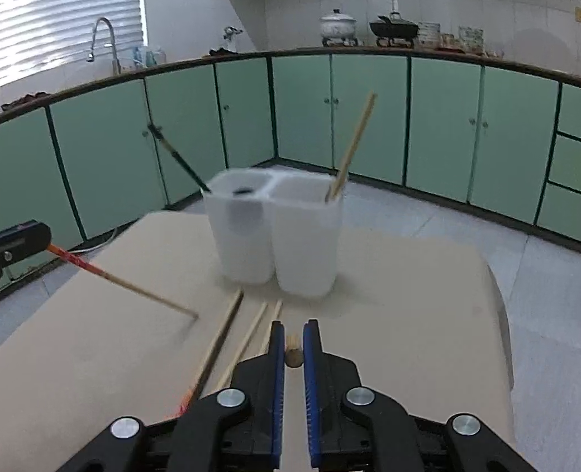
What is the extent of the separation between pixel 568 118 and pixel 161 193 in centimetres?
198.1

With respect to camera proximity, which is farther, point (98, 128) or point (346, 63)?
point (346, 63)

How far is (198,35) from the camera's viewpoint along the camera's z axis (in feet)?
6.856

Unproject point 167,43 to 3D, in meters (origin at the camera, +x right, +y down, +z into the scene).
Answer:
(-0.829, -1.307, 1.951)

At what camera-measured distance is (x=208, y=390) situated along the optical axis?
28.4 cm

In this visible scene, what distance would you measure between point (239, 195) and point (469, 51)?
154.1 cm

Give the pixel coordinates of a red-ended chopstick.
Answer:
(126, 285)

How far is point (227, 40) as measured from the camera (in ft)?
7.137

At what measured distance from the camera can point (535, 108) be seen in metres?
1.116

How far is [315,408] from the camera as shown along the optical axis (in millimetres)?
79

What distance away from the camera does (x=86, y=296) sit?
16.01 inches

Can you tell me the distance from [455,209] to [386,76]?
765mm

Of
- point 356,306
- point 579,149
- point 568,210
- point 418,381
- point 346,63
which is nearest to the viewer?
point 418,381

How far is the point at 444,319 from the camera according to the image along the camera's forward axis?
0.339 metres

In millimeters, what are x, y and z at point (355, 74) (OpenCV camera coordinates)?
(342, -862, 1665)

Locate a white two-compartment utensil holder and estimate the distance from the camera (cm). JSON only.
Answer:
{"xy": [276, 234], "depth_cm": 35.8}

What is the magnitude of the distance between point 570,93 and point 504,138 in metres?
0.397

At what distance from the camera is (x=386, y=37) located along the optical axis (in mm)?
1656

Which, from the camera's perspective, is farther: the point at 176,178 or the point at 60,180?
the point at 176,178
